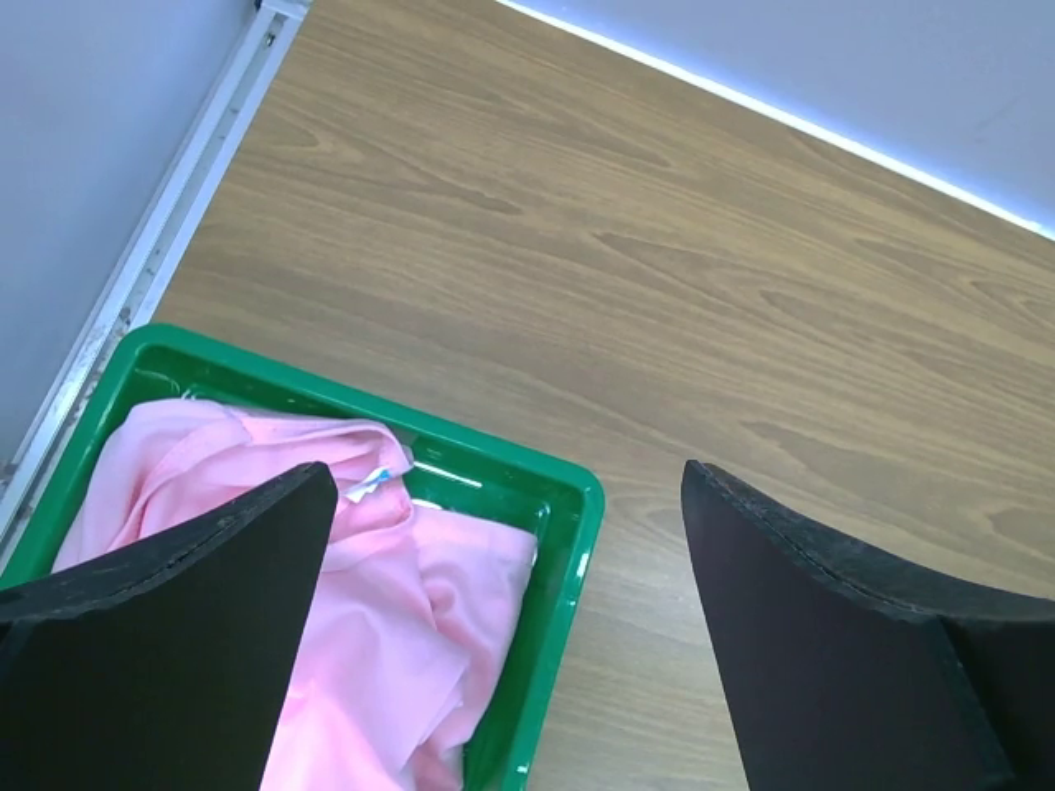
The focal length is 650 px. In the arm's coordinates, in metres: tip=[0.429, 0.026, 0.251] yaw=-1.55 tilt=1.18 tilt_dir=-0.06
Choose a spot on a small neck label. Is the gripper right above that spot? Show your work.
Small neck label: at (366, 482)
Going straight down, the gripper lands at: (448, 544)
Error right in the picture ≈ -0.043 m
Error up in the picture ≈ 0.027 m
Picture right, in the arm's axes = (cos(yaw), sin(yaw)) = (cos(-1.55), sin(-1.55)) = (0.021, -1.000)
Picture up, in the arm's axes = (-sin(yaw), cos(yaw)) = (1.000, 0.021)
Move = error right · picture right + error up · picture up = -0.043 · (0.021, -1.000) + 0.027 · (1.000, 0.021) = (0.026, 0.044) m
New position = tip + move = (0.429, 0.026) + (0.026, 0.044) = (0.455, 0.070) m
Length of the move = √(0.026² + 0.044²) = 0.051 m
Lined up (within 0.02 m)? 0.051 ≥ 0.02, so no
